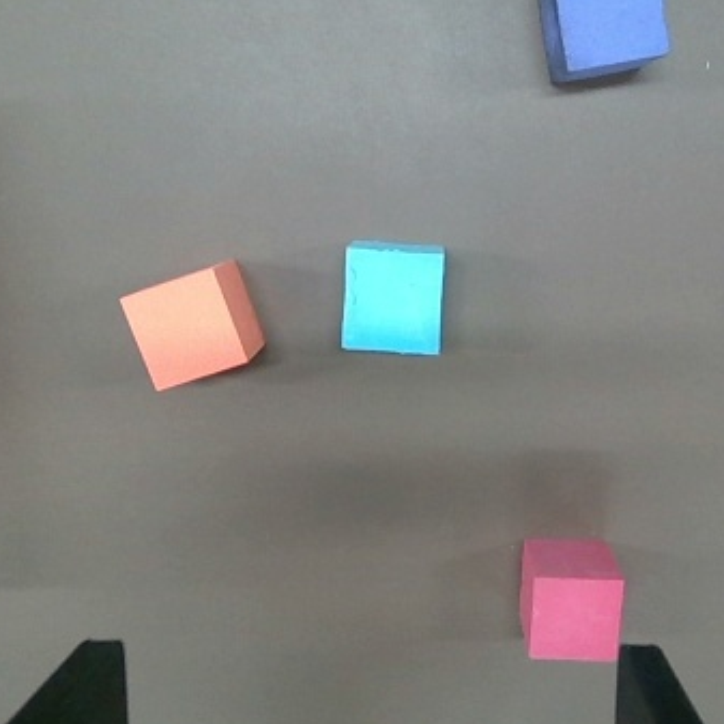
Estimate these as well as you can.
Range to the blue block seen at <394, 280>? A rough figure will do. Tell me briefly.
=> It's 49 cm away.
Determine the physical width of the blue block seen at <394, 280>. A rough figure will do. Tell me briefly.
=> 6 cm wide.
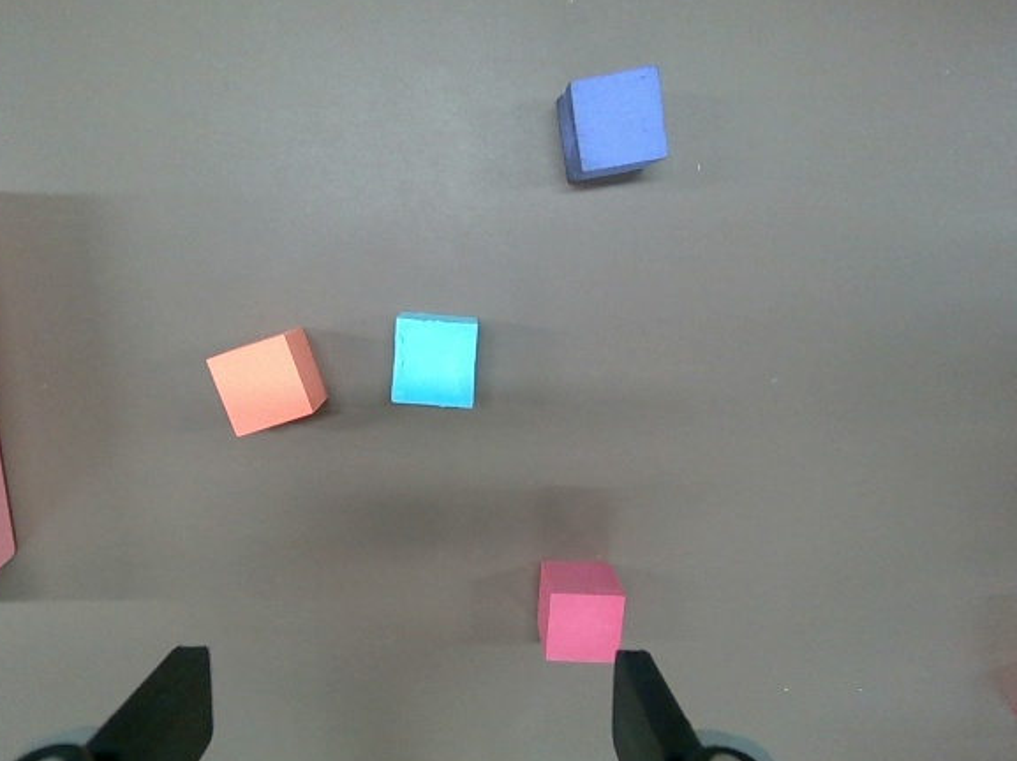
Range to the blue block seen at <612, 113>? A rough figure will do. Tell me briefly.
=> It's 45 cm away.
